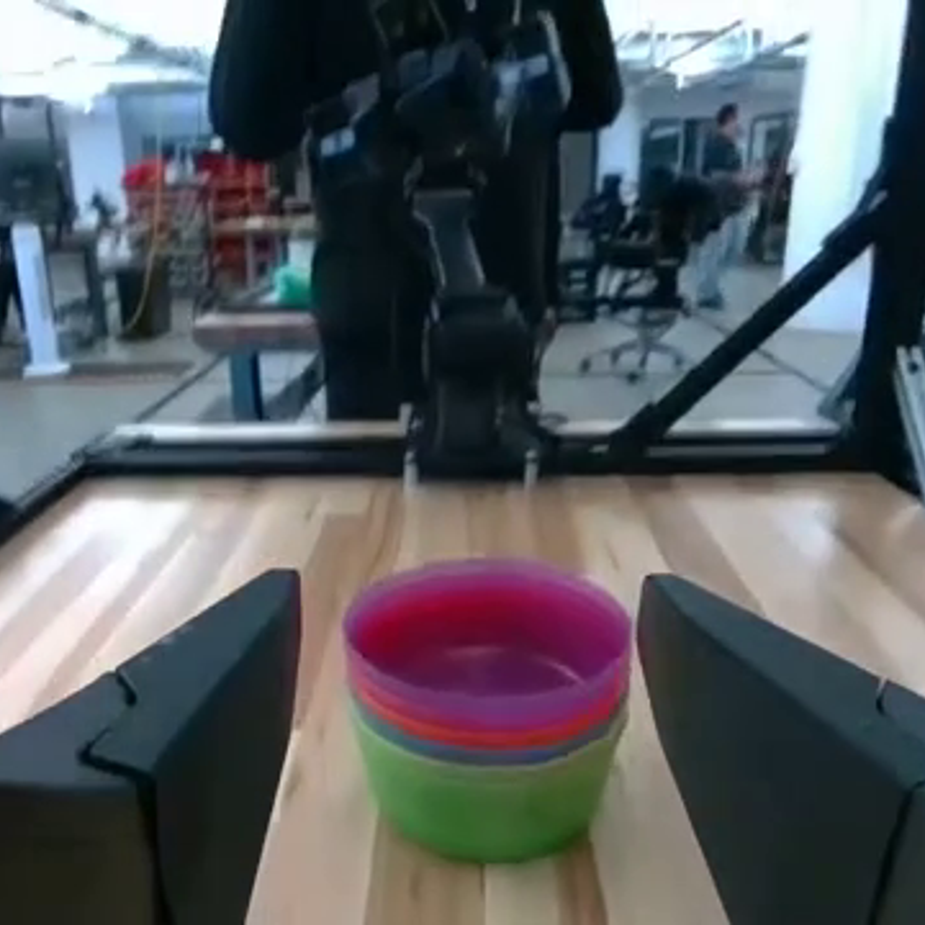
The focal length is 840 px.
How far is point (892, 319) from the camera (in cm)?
69.5
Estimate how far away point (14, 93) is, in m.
4.892
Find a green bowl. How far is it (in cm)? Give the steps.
Pixel: (486, 813)
Edge pixels: (371, 789), (603, 787)
Apparent span = sqrt((603 - 371)**2 + (789 - 787)**2) = 232 px
Actual span ~ 9.3 cm
Depth = focal length * actual span / apparent span = 840 * 9.3 / 232 = 33.7 cm
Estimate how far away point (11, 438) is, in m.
3.957
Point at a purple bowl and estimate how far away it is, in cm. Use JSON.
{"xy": [486, 638], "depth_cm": 39.4}
